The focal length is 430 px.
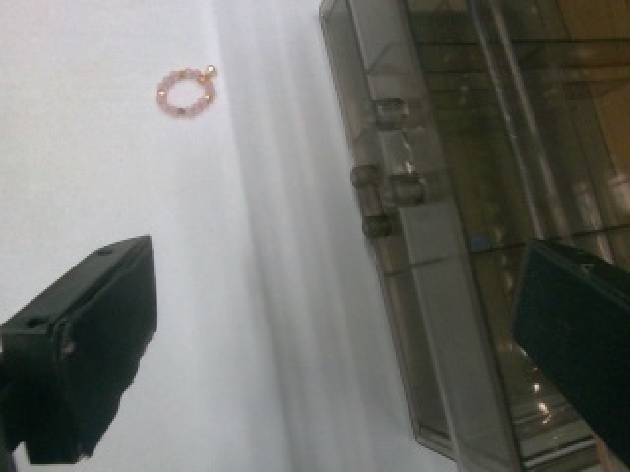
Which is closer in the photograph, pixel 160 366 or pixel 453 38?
pixel 453 38

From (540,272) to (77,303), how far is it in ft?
0.28

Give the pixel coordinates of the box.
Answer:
(465, 197)

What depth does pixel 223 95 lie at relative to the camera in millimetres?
218

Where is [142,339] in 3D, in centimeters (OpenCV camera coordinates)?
(-3.5, 2.1, 8.5)

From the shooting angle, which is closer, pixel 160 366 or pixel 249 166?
pixel 160 366

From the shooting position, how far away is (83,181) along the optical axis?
191 mm

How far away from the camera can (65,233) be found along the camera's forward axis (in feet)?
0.61

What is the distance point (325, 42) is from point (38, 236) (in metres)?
0.18

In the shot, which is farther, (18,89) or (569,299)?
(18,89)

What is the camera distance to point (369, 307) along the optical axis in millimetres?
217

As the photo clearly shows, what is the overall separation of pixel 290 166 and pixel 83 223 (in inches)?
4.02

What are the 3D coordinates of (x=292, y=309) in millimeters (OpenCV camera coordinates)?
(-11, 36, 206)

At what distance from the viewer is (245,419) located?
191 millimetres

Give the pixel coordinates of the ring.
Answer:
(188,91)

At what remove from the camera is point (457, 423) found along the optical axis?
177 millimetres

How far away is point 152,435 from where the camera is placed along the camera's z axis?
0.18 m

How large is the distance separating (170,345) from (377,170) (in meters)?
0.13

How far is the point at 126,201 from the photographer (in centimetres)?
19.5
